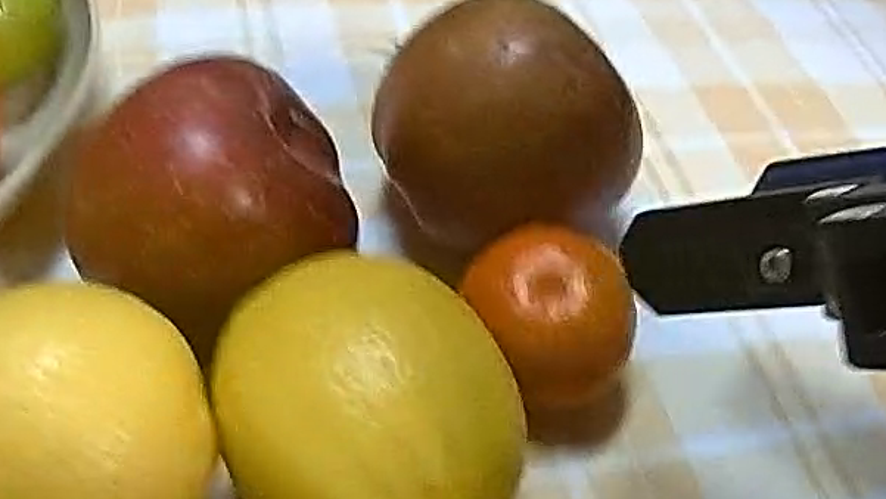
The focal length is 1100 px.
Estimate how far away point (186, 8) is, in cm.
34.0
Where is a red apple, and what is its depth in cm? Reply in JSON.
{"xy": [208, 192], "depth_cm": 20.8}
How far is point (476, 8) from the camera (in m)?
0.257
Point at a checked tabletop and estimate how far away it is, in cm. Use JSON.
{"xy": [810, 8], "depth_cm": 39.6}
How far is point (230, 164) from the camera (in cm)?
21.1
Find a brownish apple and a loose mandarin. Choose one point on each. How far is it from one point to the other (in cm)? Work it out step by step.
Brownish apple: at (507, 138), depth: about 24.5 cm
Loose mandarin: at (547, 310), depth: about 22.8 cm
Difference in the image plane: about 3.9 cm
Depth difference = 24.5 - 22.8 = 1.7 cm
Distance = sqrt(difference in the image plane^2 + depth difference^2) = sqrt(3.9^2 + 1.7^2) = 4.3 cm
